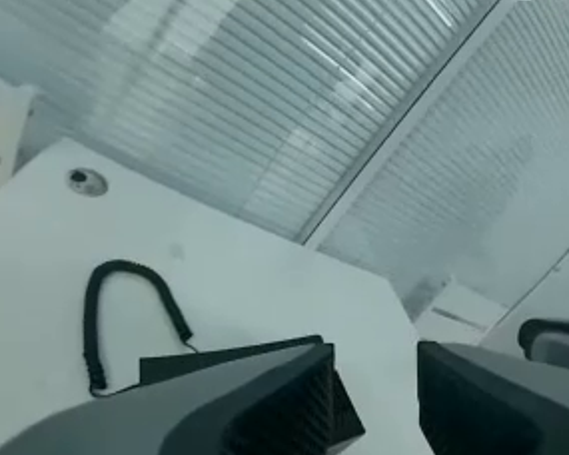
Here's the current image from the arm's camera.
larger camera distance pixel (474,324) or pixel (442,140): pixel (474,324)
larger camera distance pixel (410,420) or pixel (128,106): pixel (128,106)
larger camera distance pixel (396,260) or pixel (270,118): pixel (396,260)
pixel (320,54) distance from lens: 18.9 inches
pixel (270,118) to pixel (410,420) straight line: 22.5 inches
